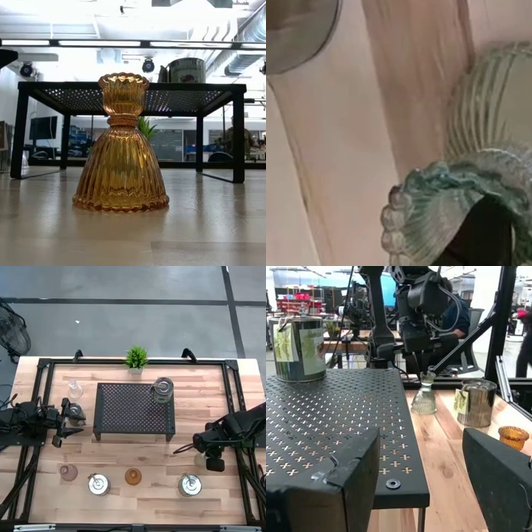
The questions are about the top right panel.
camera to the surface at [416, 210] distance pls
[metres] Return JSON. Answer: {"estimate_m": 0.116}
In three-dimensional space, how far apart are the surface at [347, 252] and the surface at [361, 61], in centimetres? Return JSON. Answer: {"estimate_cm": 9.9}
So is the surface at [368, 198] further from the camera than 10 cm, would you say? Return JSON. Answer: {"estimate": true}
